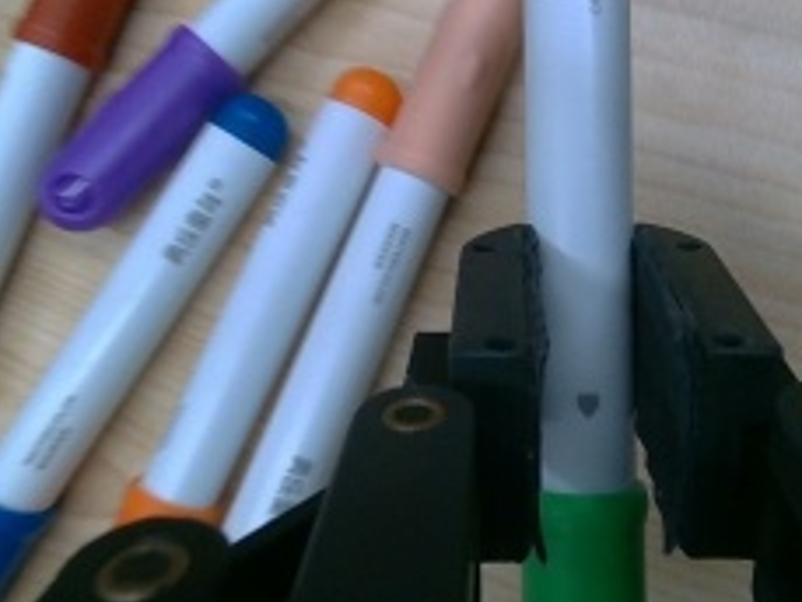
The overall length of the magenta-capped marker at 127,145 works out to five centimetres.
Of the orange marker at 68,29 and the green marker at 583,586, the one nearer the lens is the green marker.
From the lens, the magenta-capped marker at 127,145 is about fifteen centimetres away.
